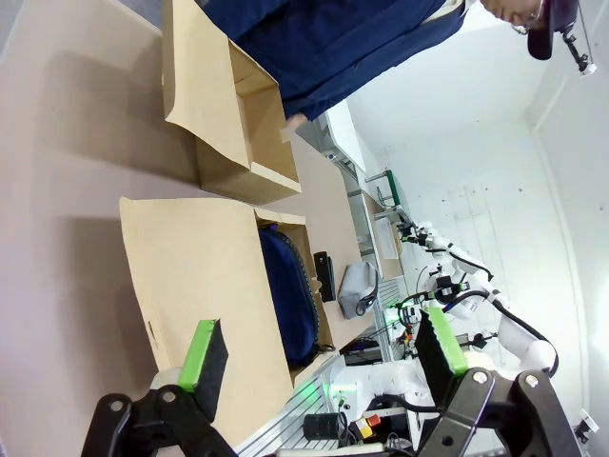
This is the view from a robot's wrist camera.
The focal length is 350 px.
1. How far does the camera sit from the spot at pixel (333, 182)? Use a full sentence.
Seen from the camera, the spot at pixel (333, 182) lies at a depth of 122.1 cm.
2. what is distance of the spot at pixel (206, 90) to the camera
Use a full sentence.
The spot at pixel (206, 90) appears at a camera distance of 34.8 cm.
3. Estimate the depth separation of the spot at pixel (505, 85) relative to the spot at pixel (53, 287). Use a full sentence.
The camera's distance to the spot at pixel (505, 85) is greater than its distance to the spot at pixel (53, 287) by 264.3 cm.
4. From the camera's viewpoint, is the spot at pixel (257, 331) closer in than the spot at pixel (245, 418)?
No.
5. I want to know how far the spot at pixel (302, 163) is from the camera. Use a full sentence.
The camera sees the spot at pixel (302, 163) at a depth of 93.5 cm.
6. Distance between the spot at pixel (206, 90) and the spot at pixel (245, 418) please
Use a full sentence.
The distance separating the spot at pixel (206, 90) and the spot at pixel (245, 418) is roughly 34.6 cm.
